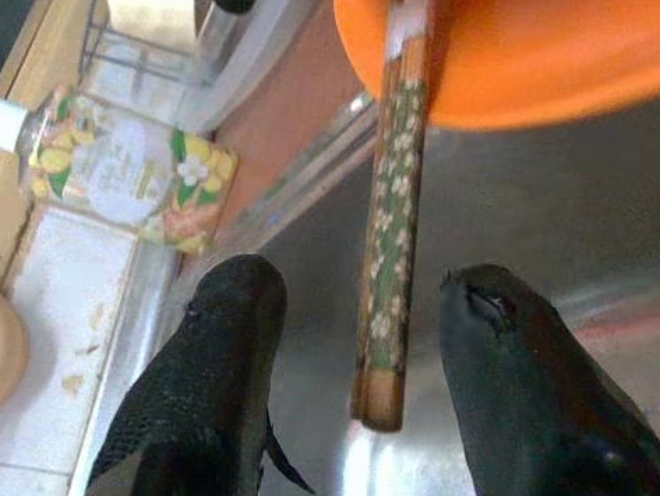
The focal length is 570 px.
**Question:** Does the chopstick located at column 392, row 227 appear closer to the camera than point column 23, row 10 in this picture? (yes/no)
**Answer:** yes

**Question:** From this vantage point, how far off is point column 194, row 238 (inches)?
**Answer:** 14.6 inches.

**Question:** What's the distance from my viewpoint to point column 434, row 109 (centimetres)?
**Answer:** Point column 434, row 109 sits about 11.9 centimetres away.

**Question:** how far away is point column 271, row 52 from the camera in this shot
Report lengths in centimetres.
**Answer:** About 35.1 centimetres.

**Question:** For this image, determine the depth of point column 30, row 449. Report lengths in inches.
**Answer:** It's 15.2 inches away.

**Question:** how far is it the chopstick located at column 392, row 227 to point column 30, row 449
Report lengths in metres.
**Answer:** I'd say 0.384 metres.

